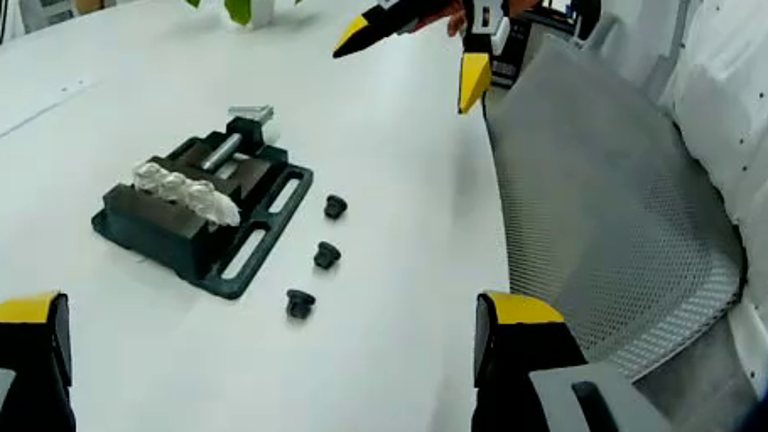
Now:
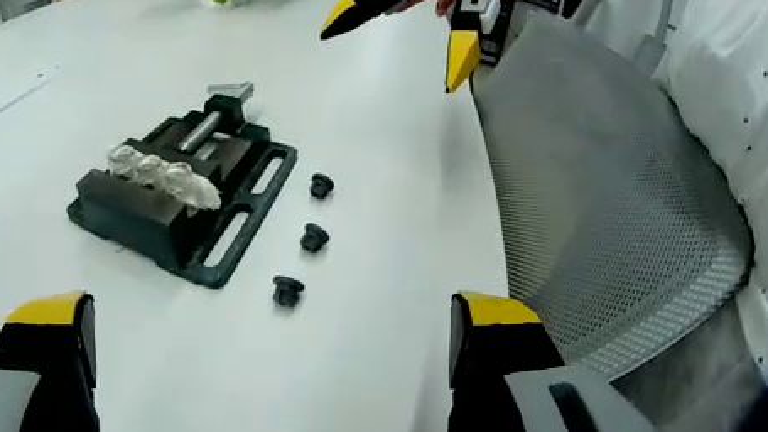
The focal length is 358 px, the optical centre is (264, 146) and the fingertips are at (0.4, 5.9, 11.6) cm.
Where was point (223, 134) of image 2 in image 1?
[243, 154]
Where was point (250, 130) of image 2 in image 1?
[269, 152]
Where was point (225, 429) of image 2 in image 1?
out of view
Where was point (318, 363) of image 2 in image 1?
[328, 372]
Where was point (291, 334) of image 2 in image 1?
[303, 345]
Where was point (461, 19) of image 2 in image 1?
[473, 41]
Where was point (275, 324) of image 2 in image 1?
[288, 334]
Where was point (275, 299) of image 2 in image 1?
[288, 311]
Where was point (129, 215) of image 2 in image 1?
[152, 228]
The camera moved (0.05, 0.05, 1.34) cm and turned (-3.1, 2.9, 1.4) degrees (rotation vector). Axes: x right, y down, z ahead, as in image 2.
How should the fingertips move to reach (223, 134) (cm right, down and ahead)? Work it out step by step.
Match in image 1: (243, 154)
Lens distortion: small
Without the rotation = (243, 154) rotated by (3.1, -2.9, -1.4) degrees = (225, 135)
Shift in x = 225 − 223 = 2 px, too small to triangulate
Estimated depth ≈ 30.9 cm
Right of the camera = (x − centre x) × depth ÷ focal length = (223 − 264) × 30.9 ÷ 358 = -3.5 cm
Down from the camera = (y − centre y) × depth ÷ focal length = (134 − 146) × 30.9 ÷ 358 = -1.0 cm
Offset = (right, down, depth) − fingertips = (-3.5, -1.0, 30.9) − (0.4, 5.9, 11.6) = (-3.9, -6.9, 19.3) cm
Between the fingers? no
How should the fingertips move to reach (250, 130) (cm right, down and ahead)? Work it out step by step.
Match in image 1: (269, 152)
Lens distortion: small
Without the rotation = (269, 152) rotated by (3.1, -2.9, -1.4) degrees = (251, 133)
Shift in y = 133 − 130 = 3 px, too small to triangulate
Estimated depth ≈ 31.0 cm
Right of the camera = (x − centre x) × depth ÷ focal length = (250 − 264) × 31.0 ÷ 358 = -1.2 cm
Down from the camera = (y − centre y) × depth ÷ focal length = (130 − 146) × 31.0 ÷ 358 = -1.4 cm
Offset = (right, down, depth) − fingertips = (-1.2, -1.4, 31.0) − (0.4, 5.9, 11.6) = (-1.6, -7.3, 19.4) cm
Between the fingers? no
